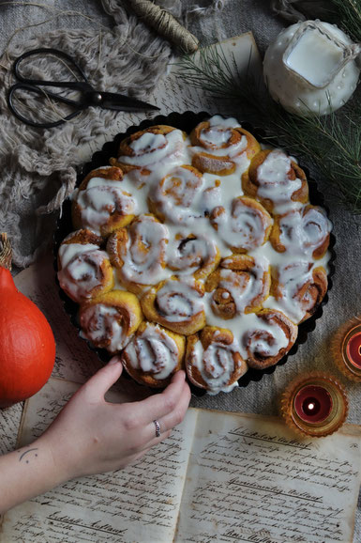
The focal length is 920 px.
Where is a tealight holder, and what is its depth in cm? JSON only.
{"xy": [314, 405], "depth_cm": 91.7}
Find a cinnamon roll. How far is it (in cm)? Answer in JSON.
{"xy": [140, 253], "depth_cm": 86.7}
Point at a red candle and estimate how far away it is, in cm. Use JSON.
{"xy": [313, 404], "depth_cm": 91.7}
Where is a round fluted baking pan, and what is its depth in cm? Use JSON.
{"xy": [186, 125], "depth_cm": 91.1}
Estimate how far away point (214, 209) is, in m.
0.866
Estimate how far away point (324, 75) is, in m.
0.867
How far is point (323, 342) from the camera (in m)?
0.938
